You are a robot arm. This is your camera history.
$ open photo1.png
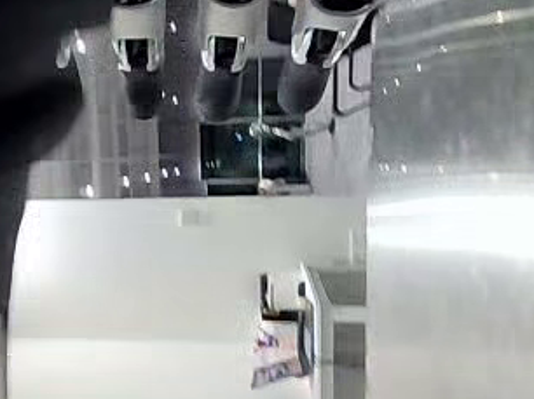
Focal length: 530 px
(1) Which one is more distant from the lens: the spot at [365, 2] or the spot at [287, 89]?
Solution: the spot at [287, 89]
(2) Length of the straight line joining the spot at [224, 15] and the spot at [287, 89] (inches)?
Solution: approximately 1.5 in
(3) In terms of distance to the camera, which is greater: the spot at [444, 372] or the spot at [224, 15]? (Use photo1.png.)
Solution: the spot at [444, 372]
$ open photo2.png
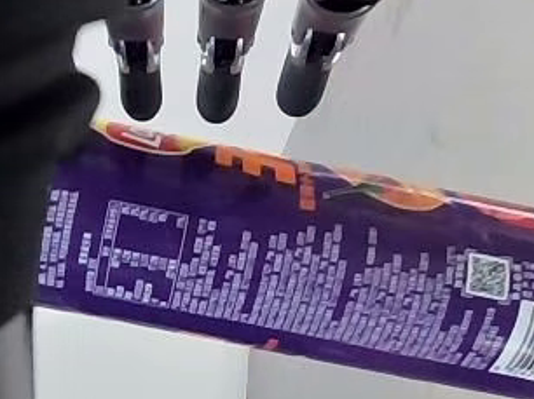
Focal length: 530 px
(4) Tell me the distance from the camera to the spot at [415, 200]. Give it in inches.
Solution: approximately 6.9 in
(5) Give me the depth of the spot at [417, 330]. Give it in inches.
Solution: approximately 6.5 in
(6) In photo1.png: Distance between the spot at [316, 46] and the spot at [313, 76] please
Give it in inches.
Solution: approximately 0.5 in
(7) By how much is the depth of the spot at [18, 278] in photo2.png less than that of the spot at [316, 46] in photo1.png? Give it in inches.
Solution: 4.0 in
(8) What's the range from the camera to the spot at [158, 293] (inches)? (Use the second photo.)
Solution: approximately 5.7 in
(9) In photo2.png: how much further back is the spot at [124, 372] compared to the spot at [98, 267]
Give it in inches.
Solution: approximately 19.5 in
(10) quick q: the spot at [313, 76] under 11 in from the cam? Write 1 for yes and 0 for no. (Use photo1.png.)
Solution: 1
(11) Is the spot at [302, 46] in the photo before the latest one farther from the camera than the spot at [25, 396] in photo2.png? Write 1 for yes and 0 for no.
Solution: 1
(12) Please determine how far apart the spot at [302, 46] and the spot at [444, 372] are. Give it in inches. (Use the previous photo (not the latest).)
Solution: approximately 12.9 in
